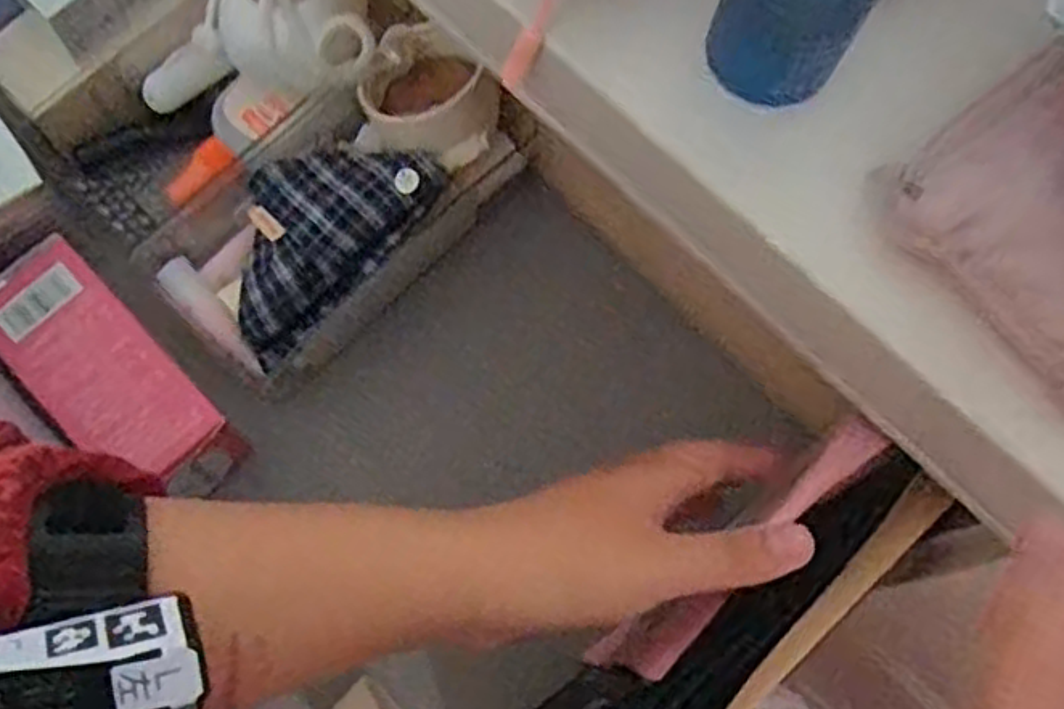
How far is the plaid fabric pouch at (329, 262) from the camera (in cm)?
47.9
